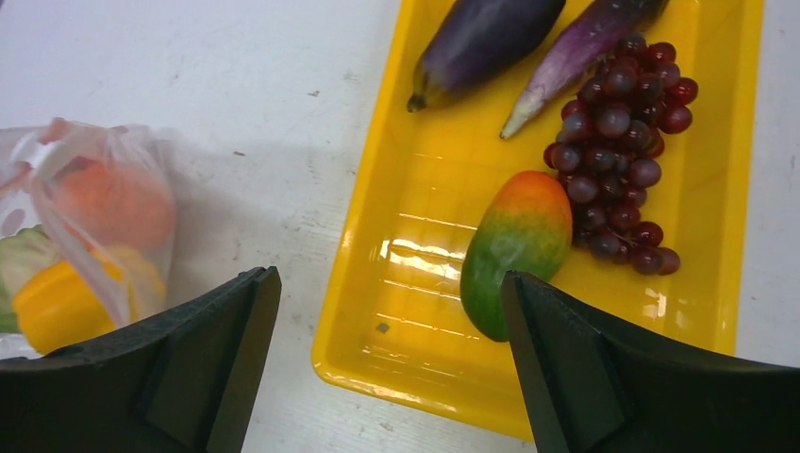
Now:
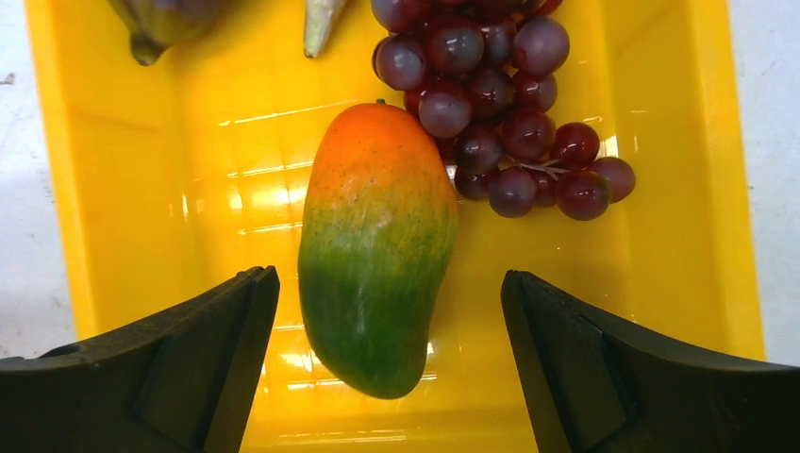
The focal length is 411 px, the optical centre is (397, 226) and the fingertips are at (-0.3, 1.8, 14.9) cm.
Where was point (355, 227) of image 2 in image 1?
[519, 229]
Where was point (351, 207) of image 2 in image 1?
[520, 218]
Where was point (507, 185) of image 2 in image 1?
[604, 239]
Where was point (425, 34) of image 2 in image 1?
[584, 147]
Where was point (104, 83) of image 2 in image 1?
[396, 115]
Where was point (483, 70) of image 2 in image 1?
[609, 175]
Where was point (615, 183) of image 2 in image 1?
[667, 262]
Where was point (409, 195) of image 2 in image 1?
[553, 223]
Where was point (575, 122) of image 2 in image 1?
[651, 221]
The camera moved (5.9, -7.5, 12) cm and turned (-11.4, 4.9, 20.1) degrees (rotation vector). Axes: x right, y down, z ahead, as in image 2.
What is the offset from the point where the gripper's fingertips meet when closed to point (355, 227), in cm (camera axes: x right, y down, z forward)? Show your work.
Match in image 1: (519, 229)
Lens distortion: small
Corrected for the turn = (519, 229) rotated by (11.4, -4.9, -20.1) degrees = (464, 112)
Disparity in y = 112 - 227 = -115 px
Pixels from centre = 112 - 226 = -114 px
Depth = (focal length * move down - pixels from centre * move ahead) / disparity = (411 * (-7.5) - (-114) * 12) / (-115) = (-3082.5 - (-1368)) / (-115) = -1714.5 / (-115) = 14.9 cm
Right of the camera = (x - centre x) * depth / focal length = (355 - 397) * 14.9 / 411 = -1.5 cm
Down from the camera = (y - centre y) * depth / focal length = (227 - 226) * 14.9 / 411 = 0.0 cm
From the fingertips = (right, down, depth) - fingertips = (-1.5, 0.0, 14.9) - (-0.3, 1.8, 14.9) = (-1.2, -1.8, 0.0) cm
Would closing now pinch that exact spot? maybe
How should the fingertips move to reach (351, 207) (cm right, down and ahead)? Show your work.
Match in image 1: (520, 218)
Lens distortion: small
Corrected for the turn = (520, 218) rotated by (11.4, -4.9, -20.1) degrees = (462, 101)
Disparity in x = 462 - 351 = 111 px
Pixels from centre = 462 - 397 = 65 px
Depth = (focal length * move right - pixels from centre * move ahead) / disparity = (411 * 5.9 - 65 * 12) / 111 = (2424.9 - 780) / 111 = 1644.9 / 111 = 14.8 cm
Right of the camera = (x - centre x) * depth / focal length = (351 - 397) * 14.8 / 411 = -1.7 cm
Down from the camera = (y - centre y) * depth / focal length = (207 - 226) * 14.8 / 411 = -0.7 cm
From the fingertips = (right, down, depth) - fingertips = (-1.7, -0.7, 14.8) - (-0.3, 1.8, 14.9) = (-1.4, -2.5, -0.1) cm
Would closing now pinch that exact spot? no
